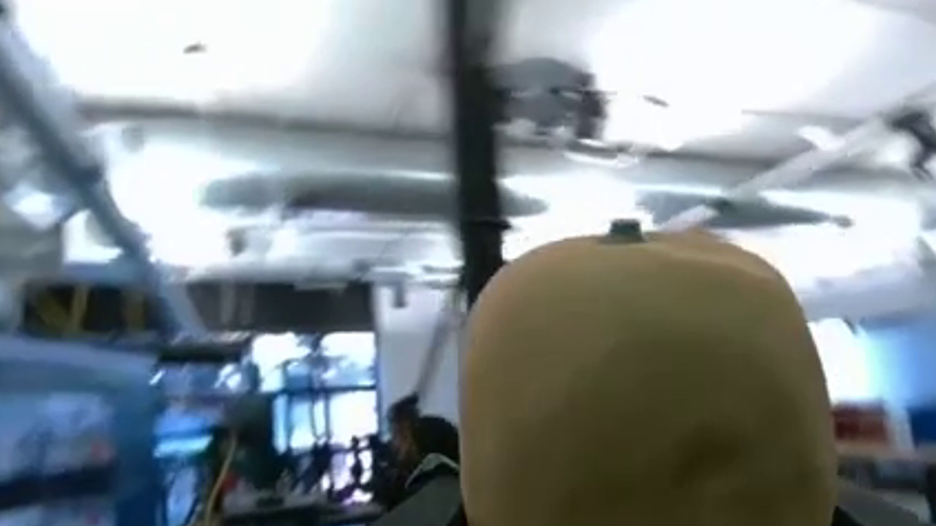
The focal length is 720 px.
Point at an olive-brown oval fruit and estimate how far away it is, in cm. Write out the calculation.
Pixel: (649, 434)
Endpoints: (465, 491), (835, 491)
Size in pixels = 835 - 465 = 370 px
Actual size: about 4.5 cm
Depth = focal length * actual size / size in pixels = 720 * 4.5 / 370 = 8.8 cm
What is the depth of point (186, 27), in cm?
295.1
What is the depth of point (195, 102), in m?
3.49
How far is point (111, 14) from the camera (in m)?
2.82
